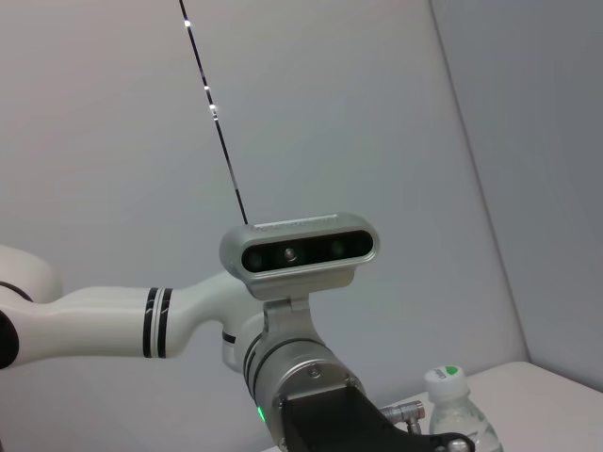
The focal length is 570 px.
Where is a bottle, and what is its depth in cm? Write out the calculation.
Pixel: (457, 414)
Edges: (429, 430), (476, 406)
Size in pixels = √((476 - 429)² + (430 - 406)²) = 53 px
Real size ≈ 4.2 cm
Distance from the camera = focal length · real size / size in pixels = 570 · 4.2 / 53 = 45.2 cm
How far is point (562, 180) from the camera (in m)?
0.71
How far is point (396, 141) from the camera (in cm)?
87.3
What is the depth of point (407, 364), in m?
0.90
